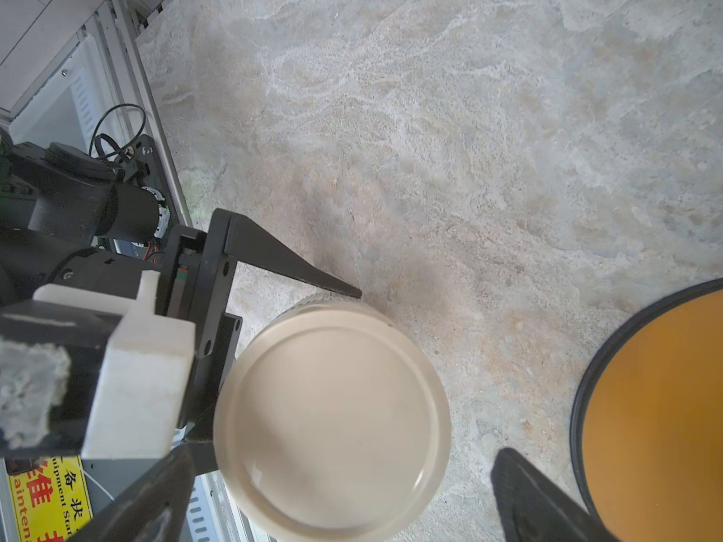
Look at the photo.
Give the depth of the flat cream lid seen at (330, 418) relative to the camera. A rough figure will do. 11 centimetres
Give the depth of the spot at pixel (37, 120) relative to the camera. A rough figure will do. 48 centimetres
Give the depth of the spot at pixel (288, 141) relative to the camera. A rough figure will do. 34 centimetres
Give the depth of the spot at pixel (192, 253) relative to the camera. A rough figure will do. 16 centimetres
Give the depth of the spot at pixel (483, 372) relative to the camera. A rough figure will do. 27 centimetres
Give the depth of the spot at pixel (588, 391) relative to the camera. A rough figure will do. 24 centimetres
